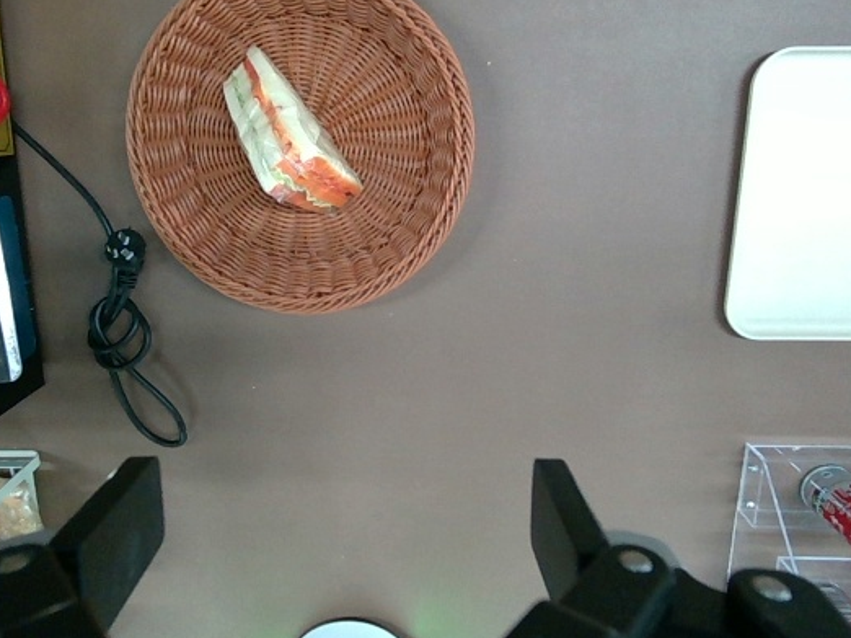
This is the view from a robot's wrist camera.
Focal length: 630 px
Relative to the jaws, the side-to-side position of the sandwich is 0.066 metres to the left.
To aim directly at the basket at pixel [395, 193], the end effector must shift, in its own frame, up.
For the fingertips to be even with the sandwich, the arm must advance 0.320 metres.
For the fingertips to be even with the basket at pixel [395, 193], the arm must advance 0.422 metres.
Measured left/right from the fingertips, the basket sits 0.011 metres to the right.
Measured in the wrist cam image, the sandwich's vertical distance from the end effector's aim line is 0.096 metres up.
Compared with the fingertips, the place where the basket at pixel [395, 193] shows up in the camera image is higher.
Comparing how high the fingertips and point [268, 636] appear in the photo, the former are higher.
